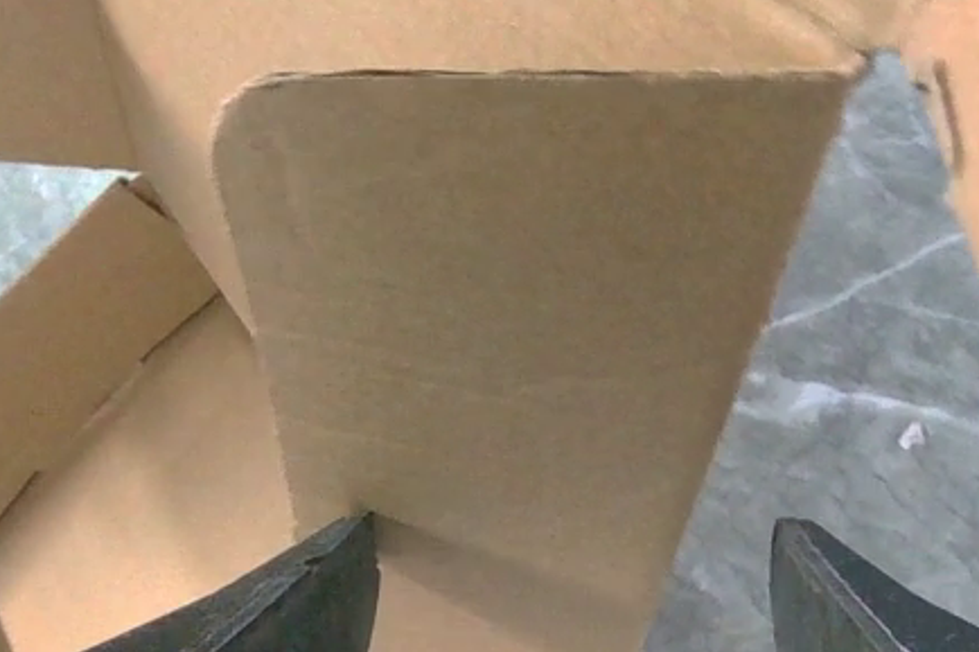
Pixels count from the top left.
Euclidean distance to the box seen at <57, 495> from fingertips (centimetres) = 33
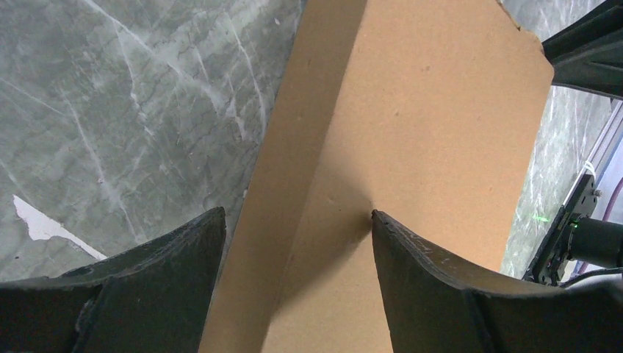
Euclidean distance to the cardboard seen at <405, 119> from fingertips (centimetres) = 7
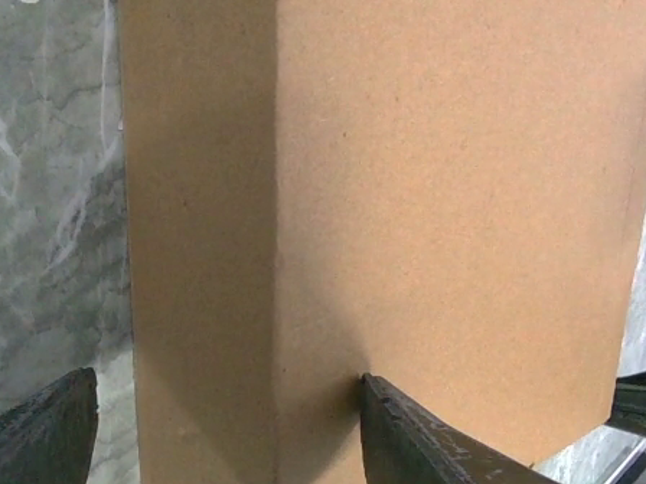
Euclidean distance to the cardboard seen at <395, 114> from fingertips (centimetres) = 7
